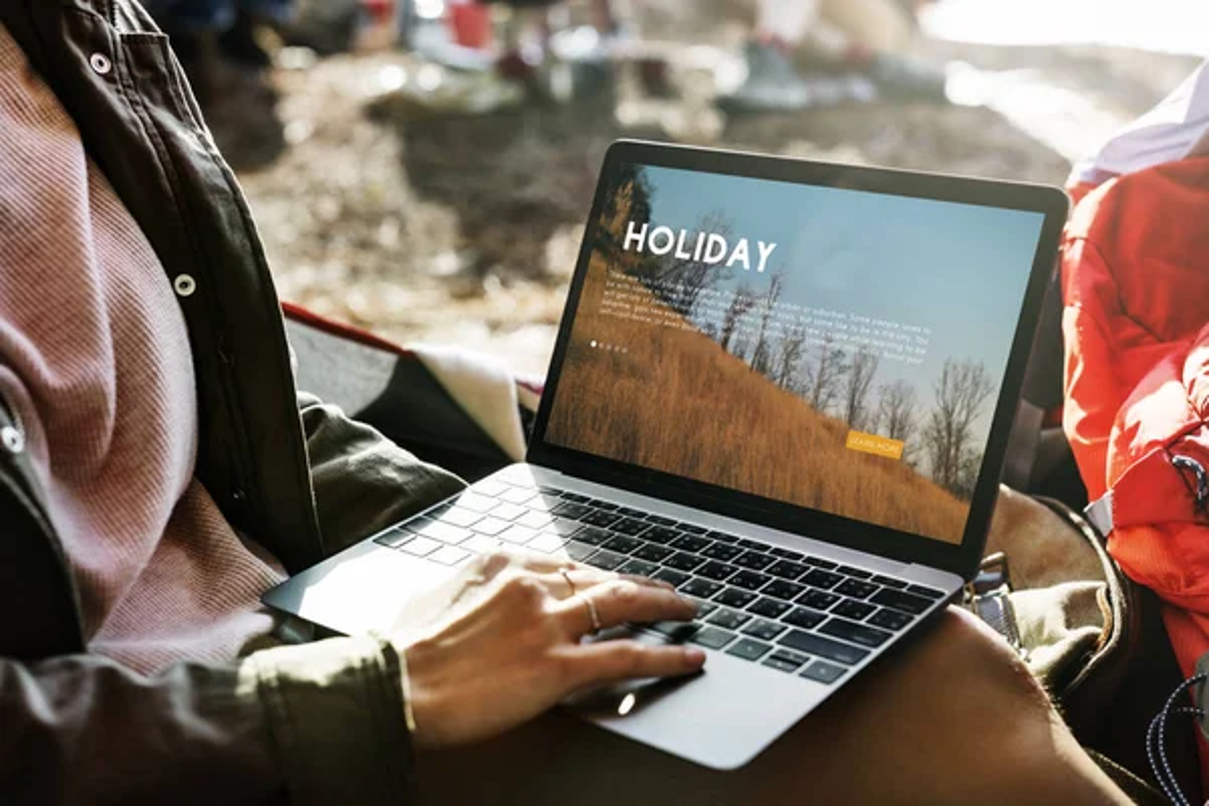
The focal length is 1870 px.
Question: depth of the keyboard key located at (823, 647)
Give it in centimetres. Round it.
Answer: 76 cm

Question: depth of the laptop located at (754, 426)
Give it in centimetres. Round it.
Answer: 87 cm

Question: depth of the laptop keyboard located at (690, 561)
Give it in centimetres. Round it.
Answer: 83 cm

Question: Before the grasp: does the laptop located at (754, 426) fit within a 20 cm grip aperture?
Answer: no

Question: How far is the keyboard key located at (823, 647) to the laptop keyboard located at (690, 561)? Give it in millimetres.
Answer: 93 mm

